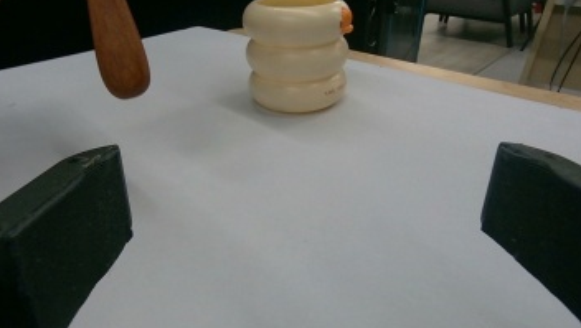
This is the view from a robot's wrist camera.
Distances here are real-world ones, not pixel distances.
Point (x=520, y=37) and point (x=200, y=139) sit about 364 centimetres from each other.
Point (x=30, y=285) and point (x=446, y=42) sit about 348 centimetres from each other.
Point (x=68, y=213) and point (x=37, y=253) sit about 1 centimetre from each other.
